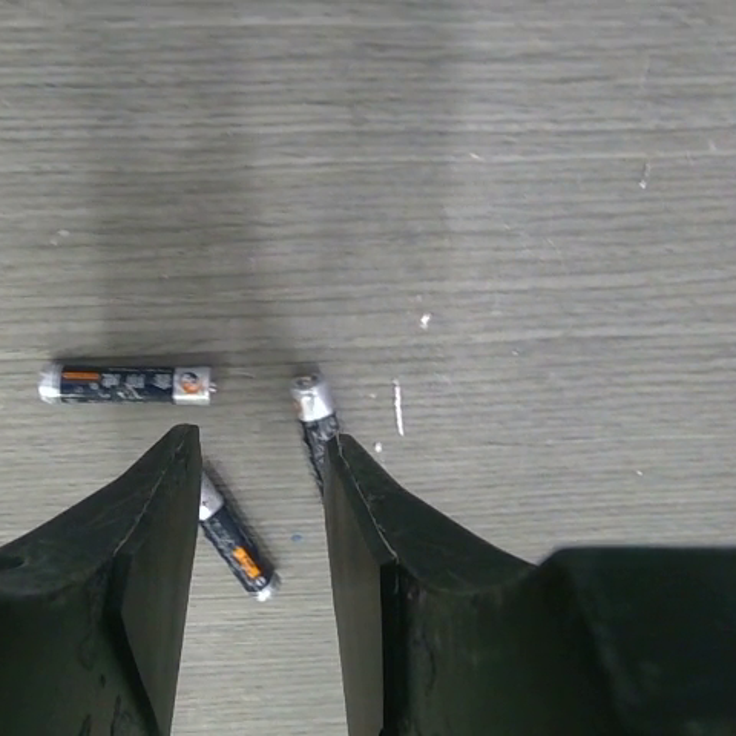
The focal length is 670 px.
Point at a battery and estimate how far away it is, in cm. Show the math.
Location: (72, 382)
Edge pixels: (40, 382), (213, 385)
Size in pixels = sqrt((213 - 40)^2 + (385 - 382)^2) = 173 px
Physical size ≈ 4.3 cm
Depth = focal length * physical size / size in pixels = 670 * 4.3 / 173 = 16.7 cm
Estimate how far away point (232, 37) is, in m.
0.147
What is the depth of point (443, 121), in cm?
15.6
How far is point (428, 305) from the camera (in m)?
0.171
